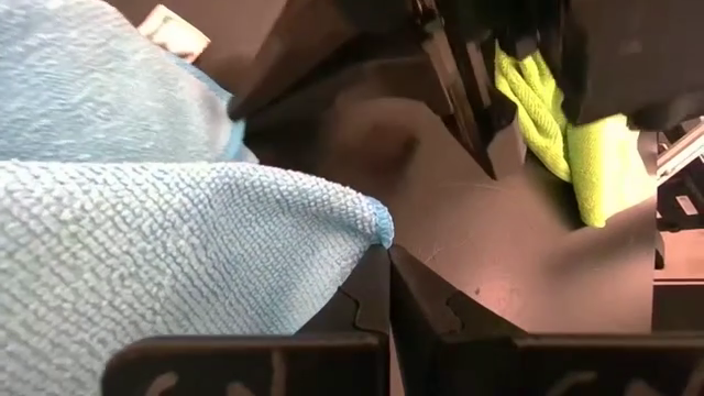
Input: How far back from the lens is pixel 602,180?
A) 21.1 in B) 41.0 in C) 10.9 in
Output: C
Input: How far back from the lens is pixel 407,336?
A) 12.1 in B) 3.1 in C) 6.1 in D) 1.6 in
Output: B
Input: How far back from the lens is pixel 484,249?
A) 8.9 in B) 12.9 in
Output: A
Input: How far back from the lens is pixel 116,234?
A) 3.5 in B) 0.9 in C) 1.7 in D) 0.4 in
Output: A
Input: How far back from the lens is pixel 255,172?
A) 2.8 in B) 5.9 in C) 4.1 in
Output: C
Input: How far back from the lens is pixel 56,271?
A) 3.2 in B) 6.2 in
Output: A
